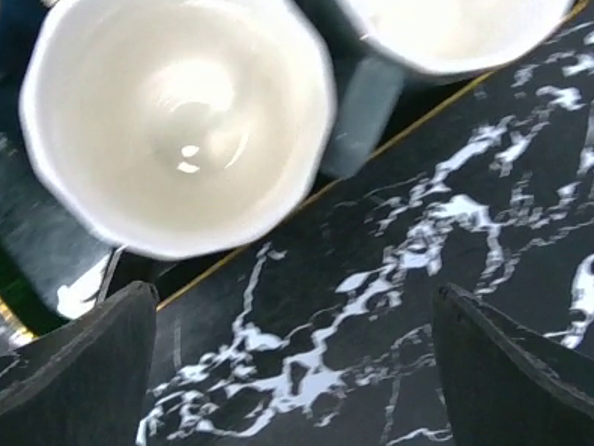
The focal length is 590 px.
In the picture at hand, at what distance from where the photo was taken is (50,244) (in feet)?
0.883

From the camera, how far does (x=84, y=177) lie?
0.535ft

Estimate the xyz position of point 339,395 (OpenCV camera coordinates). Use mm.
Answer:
(21, 87, 297)

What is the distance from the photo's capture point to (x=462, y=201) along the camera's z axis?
0.973 feet

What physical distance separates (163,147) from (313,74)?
0.166 feet

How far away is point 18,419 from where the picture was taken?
7.7 centimetres

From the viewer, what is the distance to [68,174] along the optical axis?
159 millimetres

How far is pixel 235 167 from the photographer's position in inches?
6.91

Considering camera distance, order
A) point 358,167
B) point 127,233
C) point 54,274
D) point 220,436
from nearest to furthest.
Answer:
point 127,233, point 358,167, point 54,274, point 220,436

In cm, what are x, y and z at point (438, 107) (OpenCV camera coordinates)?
(6.3, -5.2, 26.3)

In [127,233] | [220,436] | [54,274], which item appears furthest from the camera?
[220,436]

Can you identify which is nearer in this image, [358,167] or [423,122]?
[358,167]

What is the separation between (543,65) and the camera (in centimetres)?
29.6

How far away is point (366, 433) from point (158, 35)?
0.729 feet

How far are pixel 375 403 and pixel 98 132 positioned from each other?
7.89 inches

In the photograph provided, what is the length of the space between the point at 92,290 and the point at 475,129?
20.2 cm

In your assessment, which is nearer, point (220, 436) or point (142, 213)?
point (142, 213)

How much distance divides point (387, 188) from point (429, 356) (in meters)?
0.089

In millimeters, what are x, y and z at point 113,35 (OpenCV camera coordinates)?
(-51, -53, 165)

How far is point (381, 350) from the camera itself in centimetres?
29.8

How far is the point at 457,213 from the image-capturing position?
0.297m

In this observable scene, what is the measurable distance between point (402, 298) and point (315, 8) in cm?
16.1

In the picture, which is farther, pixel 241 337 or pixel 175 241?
pixel 241 337
